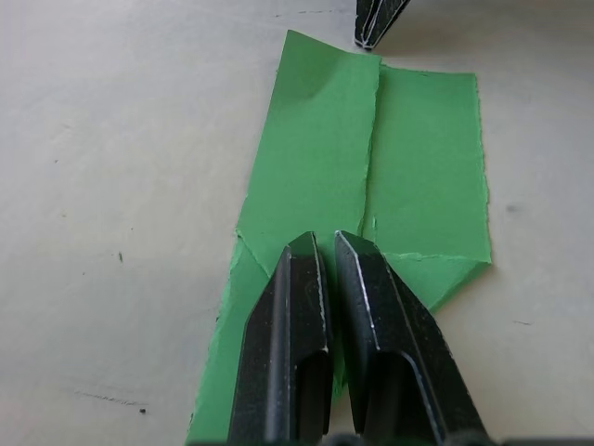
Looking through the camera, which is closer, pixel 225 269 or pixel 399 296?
pixel 399 296

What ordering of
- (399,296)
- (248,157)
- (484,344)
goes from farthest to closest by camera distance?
1. (248,157)
2. (484,344)
3. (399,296)

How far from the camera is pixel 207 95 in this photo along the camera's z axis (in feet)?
0.422

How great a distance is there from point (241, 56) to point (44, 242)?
0.092 metres

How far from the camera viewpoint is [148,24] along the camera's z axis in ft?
0.488

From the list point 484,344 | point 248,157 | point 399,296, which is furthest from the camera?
point 248,157

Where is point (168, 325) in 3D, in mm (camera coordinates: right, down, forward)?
(-33, 26, 92)

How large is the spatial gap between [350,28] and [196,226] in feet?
0.328

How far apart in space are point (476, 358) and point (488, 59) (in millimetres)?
107

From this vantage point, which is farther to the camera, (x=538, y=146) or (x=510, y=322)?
(x=538, y=146)

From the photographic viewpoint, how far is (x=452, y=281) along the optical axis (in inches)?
3.90

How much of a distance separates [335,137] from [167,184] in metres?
0.055

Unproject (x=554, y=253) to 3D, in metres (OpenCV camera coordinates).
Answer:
(0.071, 0.009, 0.100)

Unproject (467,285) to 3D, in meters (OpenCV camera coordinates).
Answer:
(0.046, 0.017, 0.098)

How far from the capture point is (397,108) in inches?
4.99

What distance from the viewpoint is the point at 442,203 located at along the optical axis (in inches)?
4.32

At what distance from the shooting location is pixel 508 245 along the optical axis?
10.2 cm

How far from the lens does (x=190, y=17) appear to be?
15.0cm

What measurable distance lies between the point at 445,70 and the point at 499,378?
4.11 inches

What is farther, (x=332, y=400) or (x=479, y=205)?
(x=479, y=205)

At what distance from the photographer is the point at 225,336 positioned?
0.299 ft

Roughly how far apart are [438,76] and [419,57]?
0.039ft

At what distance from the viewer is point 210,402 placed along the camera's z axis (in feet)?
0.277
